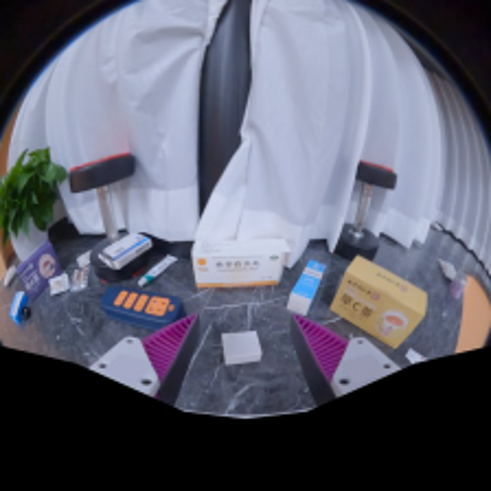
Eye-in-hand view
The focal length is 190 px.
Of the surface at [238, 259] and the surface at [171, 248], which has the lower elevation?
the surface at [171, 248]
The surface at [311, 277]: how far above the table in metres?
roughly 0.041 m
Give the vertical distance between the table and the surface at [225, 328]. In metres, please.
roughly 0.000 m
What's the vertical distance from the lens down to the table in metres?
roughly 0.269 m
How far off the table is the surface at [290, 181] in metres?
roughly 0.205 m
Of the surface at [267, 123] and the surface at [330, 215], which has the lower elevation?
the surface at [330, 215]
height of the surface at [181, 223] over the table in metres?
roughly 0.111 m
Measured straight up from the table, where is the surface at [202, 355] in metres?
roughly 0.000 m
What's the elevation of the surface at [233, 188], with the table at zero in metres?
roughly 0.179 m
